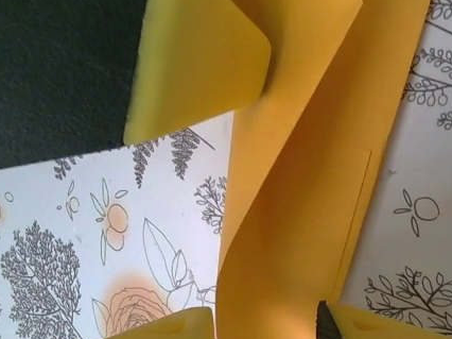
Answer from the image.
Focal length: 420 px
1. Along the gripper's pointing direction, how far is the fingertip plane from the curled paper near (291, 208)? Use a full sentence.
Counting only the direction the gripper points, the curled paper near (291, 208) is ahead of the jaw tips by 2.6 cm.
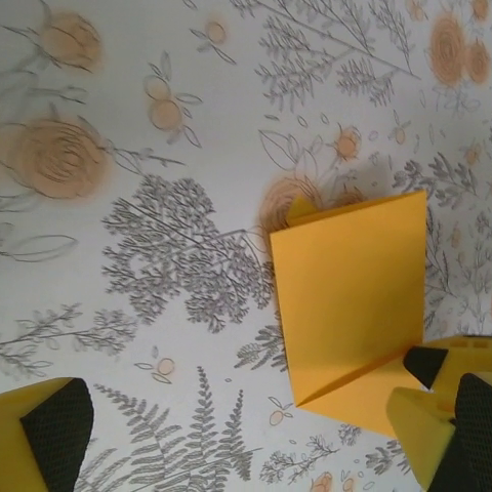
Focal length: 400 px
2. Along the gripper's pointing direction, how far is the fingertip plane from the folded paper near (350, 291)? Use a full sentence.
Counting only the direction the gripper points, the folded paper near (350, 291) is ahead of the jaw tips by 11.1 cm.
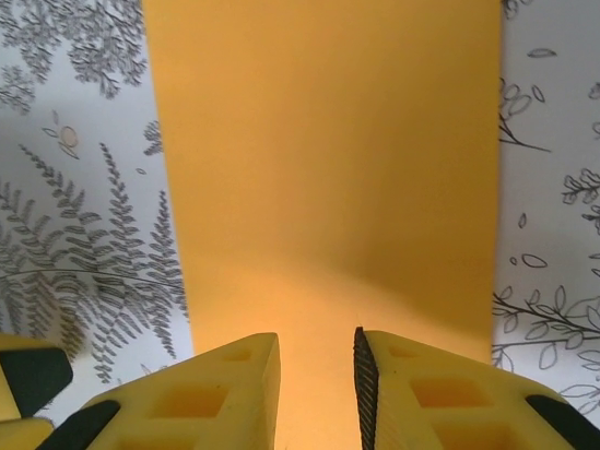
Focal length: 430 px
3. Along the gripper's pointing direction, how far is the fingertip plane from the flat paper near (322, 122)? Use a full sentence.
Counting only the direction the gripper points, the flat paper near (322, 122) is ahead of the jaw tips by 3.6 cm.
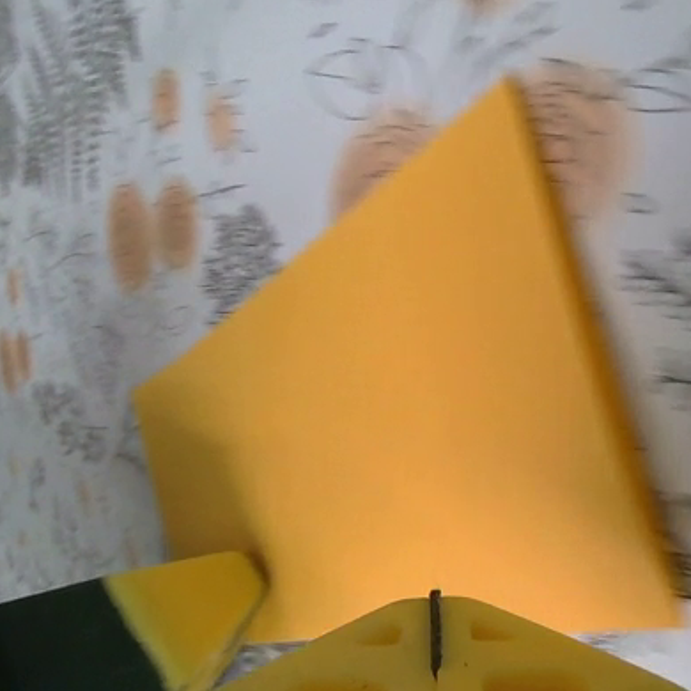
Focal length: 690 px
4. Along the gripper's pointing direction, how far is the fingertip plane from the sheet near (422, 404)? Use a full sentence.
Counting only the direction the gripper points, the sheet near (422, 404) is ahead of the jaw tips by 5.8 cm.
